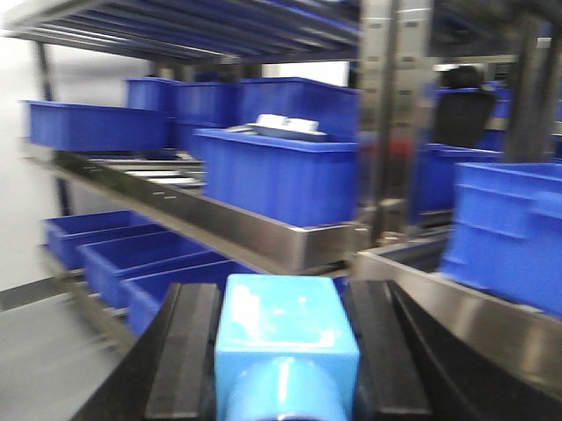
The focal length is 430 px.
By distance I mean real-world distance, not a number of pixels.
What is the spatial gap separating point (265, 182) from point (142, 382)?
76.0cm

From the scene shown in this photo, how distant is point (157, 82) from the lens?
5.966ft

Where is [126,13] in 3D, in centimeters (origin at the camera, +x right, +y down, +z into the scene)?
(-39.8, -47.8, 114.1)

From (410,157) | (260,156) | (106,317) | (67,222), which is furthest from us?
(67,222)

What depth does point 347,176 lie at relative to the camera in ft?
2.640

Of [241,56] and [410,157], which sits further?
[241,56]

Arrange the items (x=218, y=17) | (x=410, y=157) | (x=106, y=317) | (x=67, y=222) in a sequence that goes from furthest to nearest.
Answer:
(x=67, y=222)
(x=106, y=317)
(x=218, y=17)
(x=410, y=157)

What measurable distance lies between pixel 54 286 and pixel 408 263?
2111 millimetres

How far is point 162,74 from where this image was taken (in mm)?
2185

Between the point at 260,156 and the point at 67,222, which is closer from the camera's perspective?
the point at 260,156

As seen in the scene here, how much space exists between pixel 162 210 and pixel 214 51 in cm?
94.9

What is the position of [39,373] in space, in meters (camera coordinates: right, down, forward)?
(-0.968, 0.711, 1.765)

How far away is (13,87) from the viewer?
192.9 cm

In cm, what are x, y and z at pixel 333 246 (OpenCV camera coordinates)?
(9.8, 9.1, 80.0)

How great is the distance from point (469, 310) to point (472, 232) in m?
0.104

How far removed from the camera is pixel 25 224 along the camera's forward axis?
6.820 feet

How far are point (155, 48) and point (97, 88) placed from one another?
0.529 metres

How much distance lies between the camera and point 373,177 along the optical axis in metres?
0.748

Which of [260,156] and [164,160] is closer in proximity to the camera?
[260,156]

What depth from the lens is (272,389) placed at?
8.2cm

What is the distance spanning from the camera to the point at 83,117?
61.19 inches

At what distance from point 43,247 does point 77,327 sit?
408 millimetres

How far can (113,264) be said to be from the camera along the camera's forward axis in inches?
70.00
